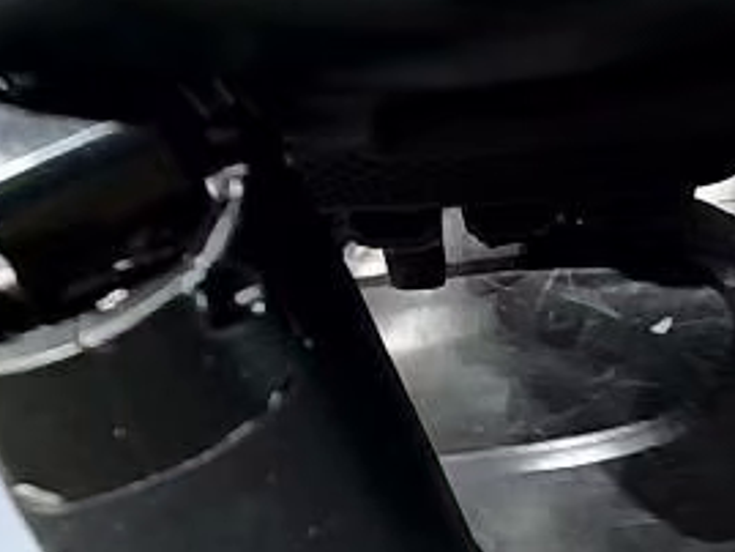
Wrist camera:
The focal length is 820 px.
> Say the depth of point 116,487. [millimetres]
56 mm
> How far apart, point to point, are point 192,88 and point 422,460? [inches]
1.2 in
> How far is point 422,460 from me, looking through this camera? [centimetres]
6.2 cm
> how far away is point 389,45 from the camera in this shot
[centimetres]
5.4 cm
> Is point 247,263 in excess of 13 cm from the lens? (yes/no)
no
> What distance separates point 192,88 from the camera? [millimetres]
58 mm
